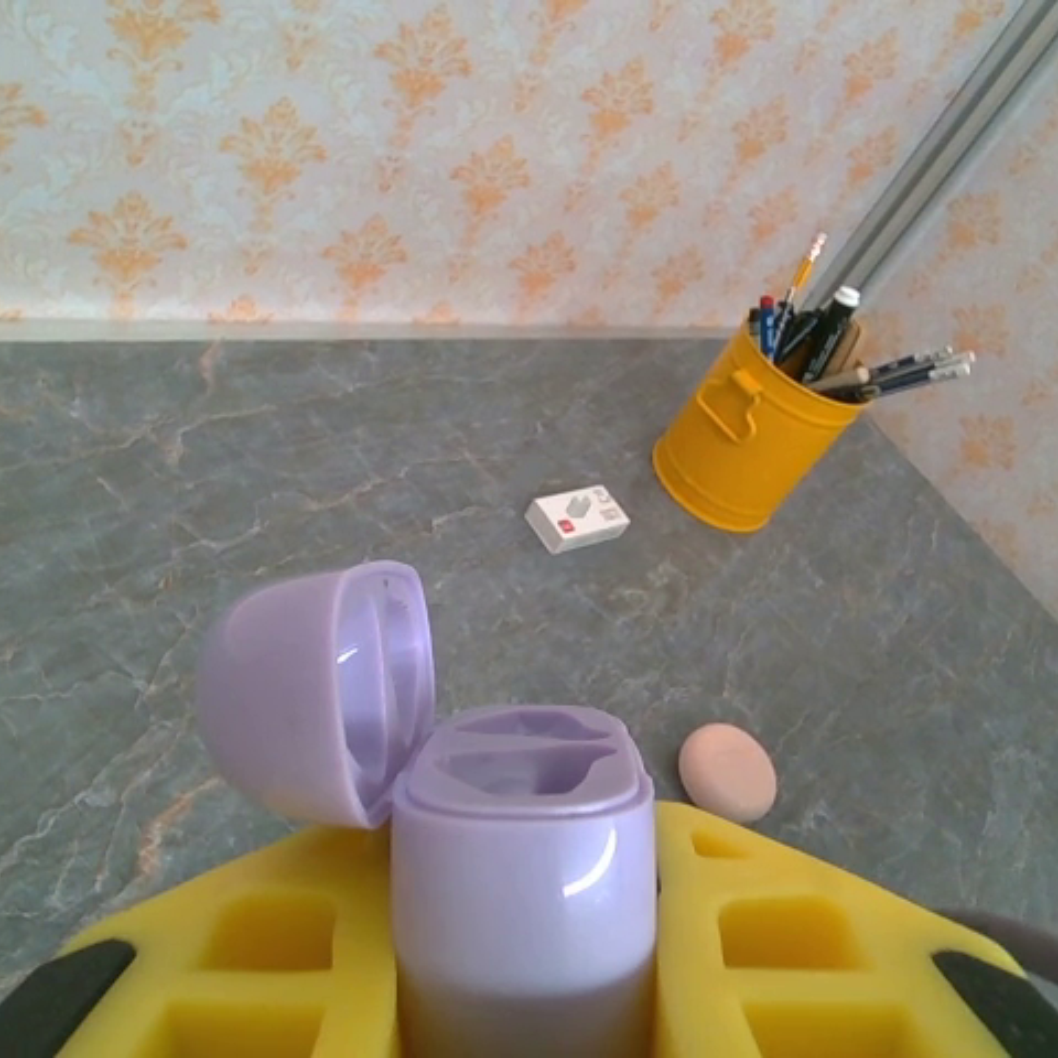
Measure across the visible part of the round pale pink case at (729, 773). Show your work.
True size ~ 4.9 cm
Edges: (682, 749), (775, 796)
Apparent size = sqrt((775 - 682)**2 + (796 - 749)**2) = 104 px
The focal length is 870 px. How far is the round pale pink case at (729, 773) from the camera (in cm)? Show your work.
Distance = focal length * true size / apparent size = 870 * 4.9 / 104 = 41.0 cm
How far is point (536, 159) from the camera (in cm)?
55.7
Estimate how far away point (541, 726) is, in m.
0.085
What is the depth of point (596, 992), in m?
0.062
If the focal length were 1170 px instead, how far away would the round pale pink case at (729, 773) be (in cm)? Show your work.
Distance = focal length * true size / apparent size = 1170 * 4.9 / 104 = 55.1 cm
